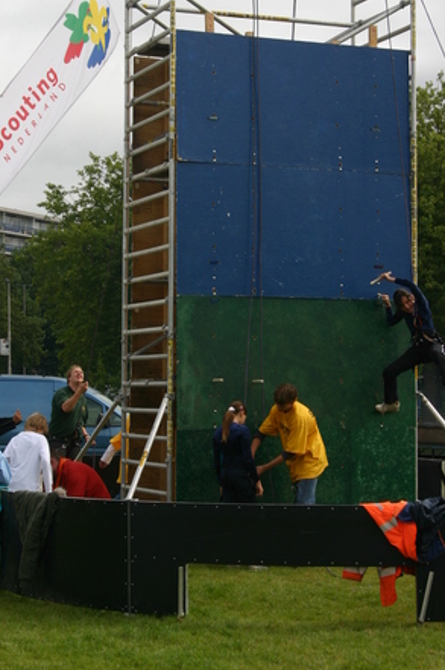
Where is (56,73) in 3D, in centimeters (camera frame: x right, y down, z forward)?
(-183, -289, 1197)

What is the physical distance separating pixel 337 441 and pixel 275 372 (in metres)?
1.03

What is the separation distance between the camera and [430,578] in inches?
338

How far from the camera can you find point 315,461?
11241 mm

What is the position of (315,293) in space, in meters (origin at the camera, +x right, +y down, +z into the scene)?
(1.02, -0.45, 12.01)

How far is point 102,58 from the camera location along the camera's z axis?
12.3m

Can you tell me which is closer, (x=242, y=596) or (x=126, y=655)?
(x=126, y=655)

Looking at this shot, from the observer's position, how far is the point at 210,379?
1166 cm

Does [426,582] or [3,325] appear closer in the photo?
[426,582]

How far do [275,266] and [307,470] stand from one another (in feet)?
7.38

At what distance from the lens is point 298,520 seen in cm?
867

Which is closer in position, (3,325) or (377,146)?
(377,146)

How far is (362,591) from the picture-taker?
10.1 metres

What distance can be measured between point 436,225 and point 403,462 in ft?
83.7

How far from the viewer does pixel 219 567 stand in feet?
38.0

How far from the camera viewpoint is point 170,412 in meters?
11.5

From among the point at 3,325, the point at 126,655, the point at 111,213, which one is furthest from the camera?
the point at 3,325

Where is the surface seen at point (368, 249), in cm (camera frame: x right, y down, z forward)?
(163, -95, 1219)

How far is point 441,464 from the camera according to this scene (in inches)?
557

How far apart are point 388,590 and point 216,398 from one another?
135 inches

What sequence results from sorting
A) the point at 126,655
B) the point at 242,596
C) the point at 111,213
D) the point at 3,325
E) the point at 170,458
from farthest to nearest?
the point at 3,325, the point at 111,213, the point at 170,458, the point at 242,596, the point at 126,655

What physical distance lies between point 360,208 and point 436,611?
5026mm

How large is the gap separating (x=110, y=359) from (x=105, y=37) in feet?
114
